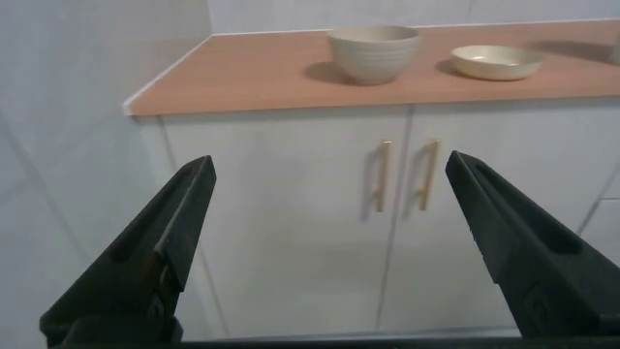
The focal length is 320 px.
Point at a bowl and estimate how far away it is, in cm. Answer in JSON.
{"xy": [373, 49], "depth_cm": 44.4}
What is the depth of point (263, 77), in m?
0.565
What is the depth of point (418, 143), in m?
0.535
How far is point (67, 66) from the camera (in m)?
0.361
